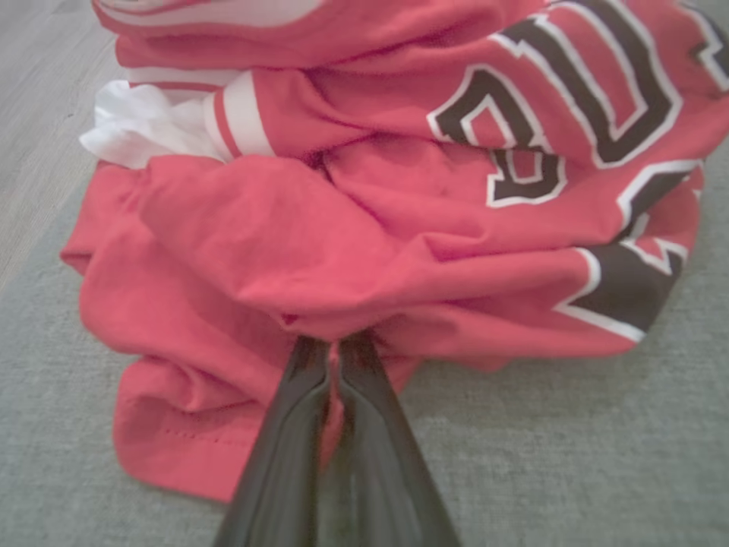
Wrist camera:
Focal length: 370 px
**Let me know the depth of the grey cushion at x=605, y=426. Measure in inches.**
3.5 in.

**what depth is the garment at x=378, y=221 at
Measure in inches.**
4.0 in.

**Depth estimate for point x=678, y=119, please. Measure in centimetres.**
9.7 cm.

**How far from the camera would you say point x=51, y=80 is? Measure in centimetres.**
82.0 cm.

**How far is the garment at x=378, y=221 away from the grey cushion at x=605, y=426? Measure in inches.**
2.9 in.

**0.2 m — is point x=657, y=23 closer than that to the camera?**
Yes.

